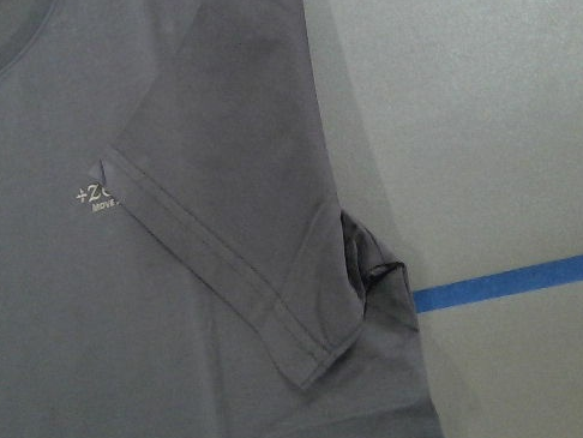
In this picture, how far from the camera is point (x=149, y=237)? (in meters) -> It's roughly 0.302 m from the lens.
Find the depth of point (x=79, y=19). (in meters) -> 0.337 m or so.
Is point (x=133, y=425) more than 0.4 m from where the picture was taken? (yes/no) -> no
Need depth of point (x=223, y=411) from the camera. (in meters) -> Looks like 0.276 m.
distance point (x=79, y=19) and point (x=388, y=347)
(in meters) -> Around 0.266 m, point to point.
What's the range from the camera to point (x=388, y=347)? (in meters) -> It's about 0.254 m away.
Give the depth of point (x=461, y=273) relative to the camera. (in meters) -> 0.249 m, roughly.
